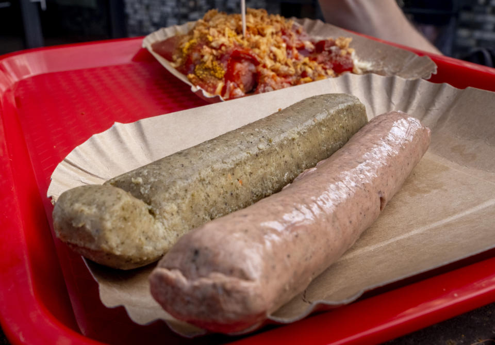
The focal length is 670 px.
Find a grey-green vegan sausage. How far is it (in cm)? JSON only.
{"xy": [202, 181], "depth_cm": 26.9}
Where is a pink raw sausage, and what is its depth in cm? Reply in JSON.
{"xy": [288, 231], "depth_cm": 22.8}
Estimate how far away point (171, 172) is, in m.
0.266
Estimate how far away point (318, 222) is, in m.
0.239
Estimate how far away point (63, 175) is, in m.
0.294
